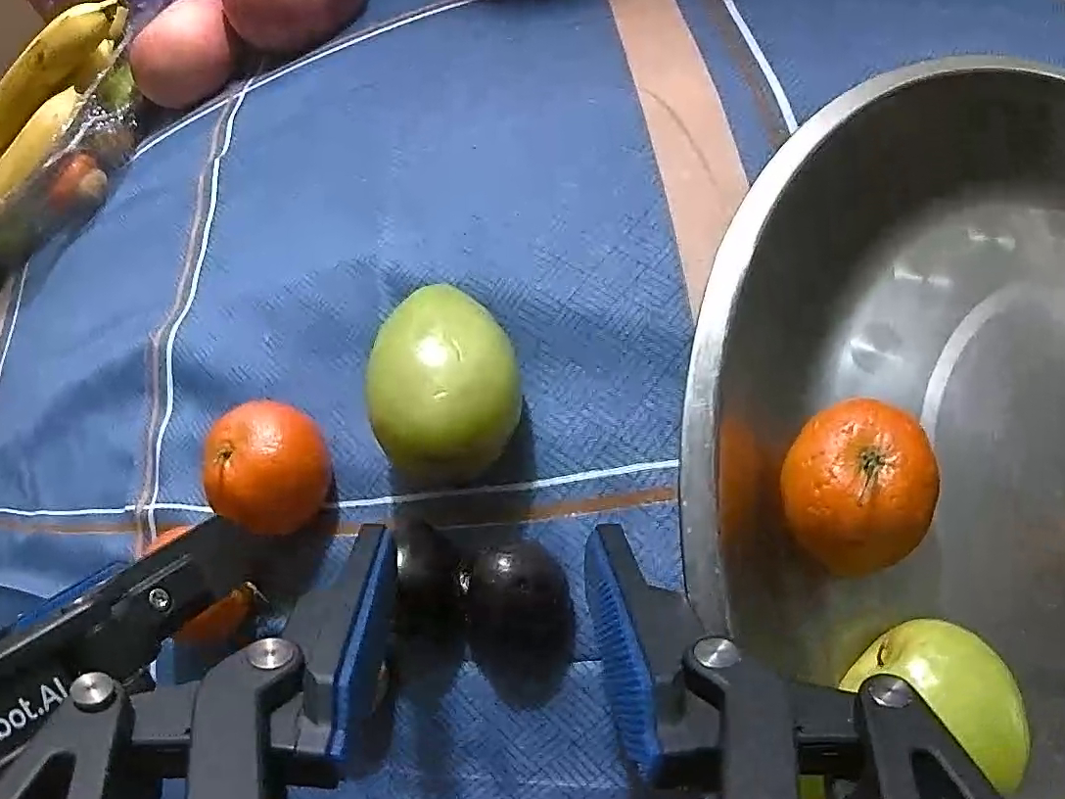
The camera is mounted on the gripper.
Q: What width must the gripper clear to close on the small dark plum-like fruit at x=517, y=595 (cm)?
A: 2.3 centimetres
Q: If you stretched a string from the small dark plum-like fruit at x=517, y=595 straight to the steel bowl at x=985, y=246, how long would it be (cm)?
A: 16.2 centimetres
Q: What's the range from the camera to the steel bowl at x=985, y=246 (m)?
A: 0.125 metres
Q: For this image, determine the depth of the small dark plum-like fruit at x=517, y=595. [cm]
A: 12.3 centimetres
